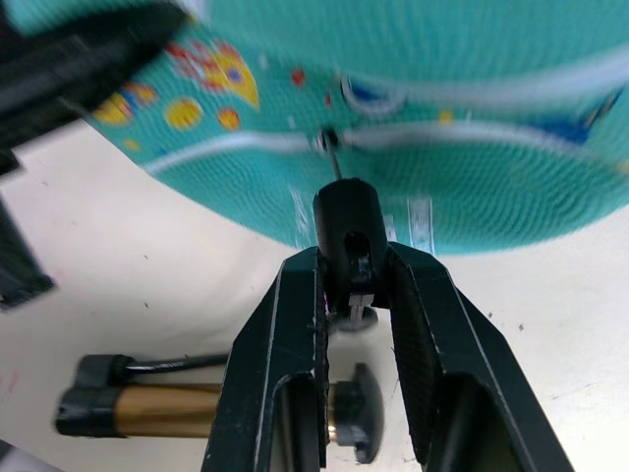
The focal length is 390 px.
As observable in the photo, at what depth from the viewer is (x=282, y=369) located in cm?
6.1

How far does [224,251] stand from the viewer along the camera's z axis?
0.750 feet

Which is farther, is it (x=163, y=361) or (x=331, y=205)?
(x=163, y=361)

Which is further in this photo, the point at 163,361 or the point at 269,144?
the point at 163,361

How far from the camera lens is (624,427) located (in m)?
0.194

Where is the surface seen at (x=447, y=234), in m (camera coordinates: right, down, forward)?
(0.044, 0.001, 0.125)

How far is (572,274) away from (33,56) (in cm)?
23.1

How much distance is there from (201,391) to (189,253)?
80 mm

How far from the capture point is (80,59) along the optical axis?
0.303ft

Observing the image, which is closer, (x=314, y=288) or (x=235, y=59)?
(x=314, y=288)

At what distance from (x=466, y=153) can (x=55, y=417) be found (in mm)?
257

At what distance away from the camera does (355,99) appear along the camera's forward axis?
0.103 metres

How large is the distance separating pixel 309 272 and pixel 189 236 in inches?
6.56

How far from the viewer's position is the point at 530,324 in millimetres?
199

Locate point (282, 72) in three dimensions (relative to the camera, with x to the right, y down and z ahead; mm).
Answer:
(-9, -45, 107)

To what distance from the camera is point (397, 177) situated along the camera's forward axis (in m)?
0.117

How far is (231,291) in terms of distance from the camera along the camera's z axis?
230mm

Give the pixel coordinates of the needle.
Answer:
[334, 162]
